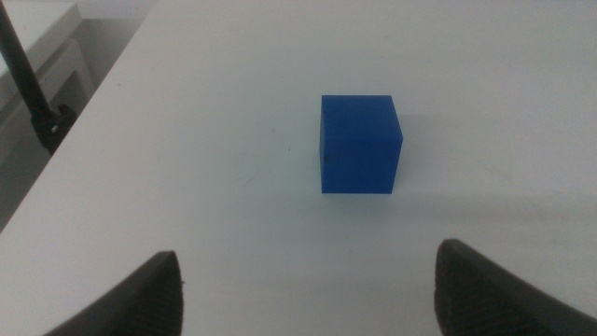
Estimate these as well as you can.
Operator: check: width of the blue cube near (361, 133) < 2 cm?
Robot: no
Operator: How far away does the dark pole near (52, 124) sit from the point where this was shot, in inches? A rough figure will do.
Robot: Depth: 18 in.
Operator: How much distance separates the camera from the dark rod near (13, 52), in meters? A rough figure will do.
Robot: It's roughly 0.40 m from the lens.
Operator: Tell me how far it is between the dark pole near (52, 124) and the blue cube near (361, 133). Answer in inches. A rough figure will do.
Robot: Close to 14 in.
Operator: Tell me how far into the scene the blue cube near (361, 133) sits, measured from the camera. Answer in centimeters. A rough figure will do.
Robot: I'd say 26 cm.
